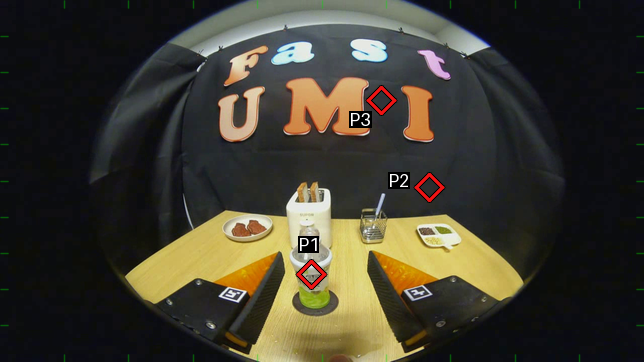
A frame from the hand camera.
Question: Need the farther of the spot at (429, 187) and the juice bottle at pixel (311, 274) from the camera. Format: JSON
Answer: {"answer": "spot at (429, 187)"}

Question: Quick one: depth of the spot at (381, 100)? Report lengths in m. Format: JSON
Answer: {"answer_m": 0.562}

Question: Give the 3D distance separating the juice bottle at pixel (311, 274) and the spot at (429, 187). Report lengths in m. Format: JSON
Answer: {"answer_m": 0.668}

